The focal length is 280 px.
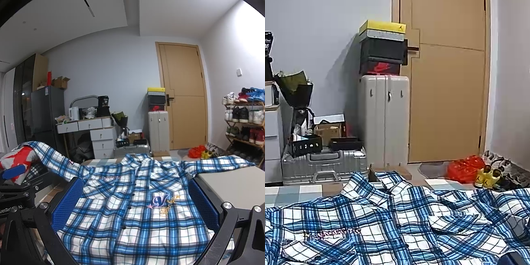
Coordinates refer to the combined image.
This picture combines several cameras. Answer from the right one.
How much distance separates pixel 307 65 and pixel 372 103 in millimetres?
621

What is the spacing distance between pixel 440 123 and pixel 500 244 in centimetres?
190.8

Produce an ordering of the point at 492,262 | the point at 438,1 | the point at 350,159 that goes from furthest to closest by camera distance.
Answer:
the point at 438,1 → the point at 350,159 → the point at 492,262

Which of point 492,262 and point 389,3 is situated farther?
point 389,3

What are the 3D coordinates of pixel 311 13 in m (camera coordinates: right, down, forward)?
(-0.603, -0.888, 1.895)

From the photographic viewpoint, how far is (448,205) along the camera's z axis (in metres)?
0.699

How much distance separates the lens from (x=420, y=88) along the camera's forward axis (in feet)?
7.539

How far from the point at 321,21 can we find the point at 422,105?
3.401 feet

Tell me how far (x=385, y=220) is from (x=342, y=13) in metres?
1.768

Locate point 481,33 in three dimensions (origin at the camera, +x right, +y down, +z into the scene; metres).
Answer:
(0.743, -0.886, 2.348)

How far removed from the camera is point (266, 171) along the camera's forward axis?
1.603m

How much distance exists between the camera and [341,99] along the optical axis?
2104 millimetres

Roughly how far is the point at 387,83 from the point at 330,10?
0.754 metres

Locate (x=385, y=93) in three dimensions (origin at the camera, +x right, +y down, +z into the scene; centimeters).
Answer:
(-6.8, -24.5, 176.3)

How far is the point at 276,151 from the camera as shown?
63.05 inches

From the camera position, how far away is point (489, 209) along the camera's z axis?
683mm

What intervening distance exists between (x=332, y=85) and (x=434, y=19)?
0.984m

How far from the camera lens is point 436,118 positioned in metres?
2.399

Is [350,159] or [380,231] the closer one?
[380,231]

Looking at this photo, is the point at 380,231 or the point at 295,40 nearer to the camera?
the point at 380,231

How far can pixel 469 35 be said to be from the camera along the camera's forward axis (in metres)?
2.321

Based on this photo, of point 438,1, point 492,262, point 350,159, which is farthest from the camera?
point 438,1

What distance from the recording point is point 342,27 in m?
1.993
